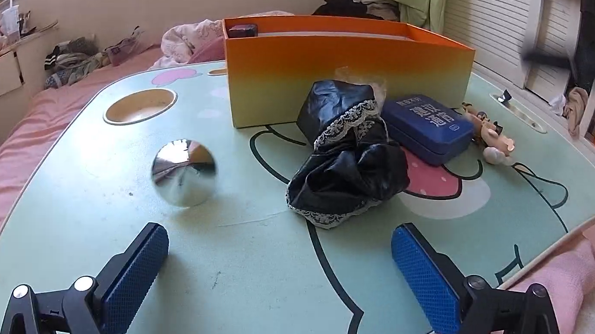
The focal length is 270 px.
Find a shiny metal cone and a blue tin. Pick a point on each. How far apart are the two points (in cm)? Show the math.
Shiny metal cone: pixel (184, 171), depth ≈ 11.7 cm
Blue tin: pixel (427, 129), depth ≈ 15.4 cm
Gap across the image ≈ 14.3 cm
Depth gap = 15.4 - 11.7 = 3.7 cm
Distance = √(gap across the image² + depth gap²) = √(14.3² + 3.7²) = 14.8 cm
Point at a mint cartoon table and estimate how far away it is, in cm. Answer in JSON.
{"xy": [237, 293], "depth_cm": 9.3}
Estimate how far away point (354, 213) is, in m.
0.12
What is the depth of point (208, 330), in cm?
7.9
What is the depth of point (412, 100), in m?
0.19
